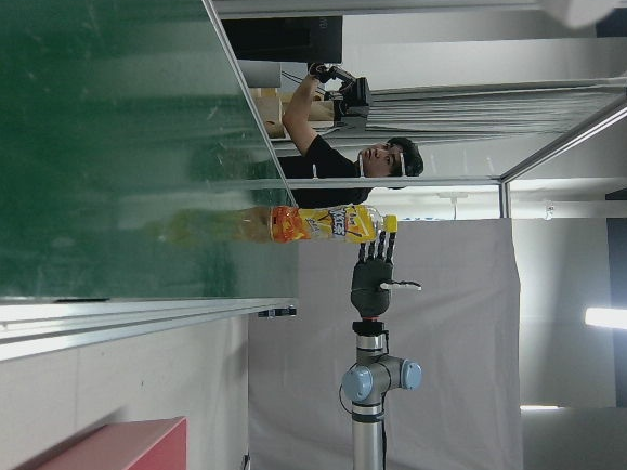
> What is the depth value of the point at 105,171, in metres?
0.236 metres
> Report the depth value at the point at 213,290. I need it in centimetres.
45.6 centimetres
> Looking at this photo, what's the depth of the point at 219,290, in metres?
0.482 metres
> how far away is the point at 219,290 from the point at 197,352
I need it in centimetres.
68.7 centimetres
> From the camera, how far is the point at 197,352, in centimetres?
111.5 centimetres
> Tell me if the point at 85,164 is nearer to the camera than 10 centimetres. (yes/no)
No
